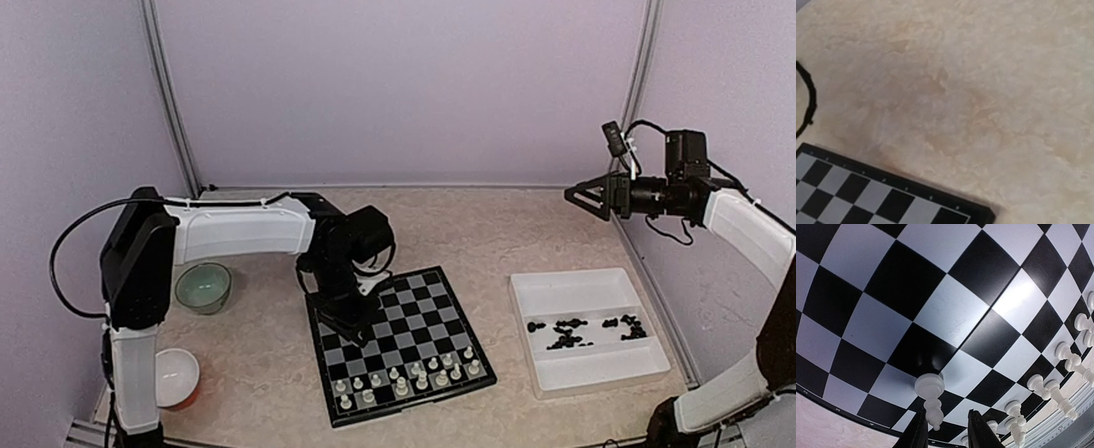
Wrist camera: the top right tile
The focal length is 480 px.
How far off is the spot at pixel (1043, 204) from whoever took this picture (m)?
0.417 m
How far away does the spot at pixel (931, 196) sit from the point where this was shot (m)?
0.450 m
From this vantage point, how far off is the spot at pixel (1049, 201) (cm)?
41.7 cm
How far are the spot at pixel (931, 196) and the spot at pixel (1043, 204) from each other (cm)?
10.4 cm
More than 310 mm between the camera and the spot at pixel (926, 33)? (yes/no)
yes
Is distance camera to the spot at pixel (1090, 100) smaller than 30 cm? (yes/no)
no
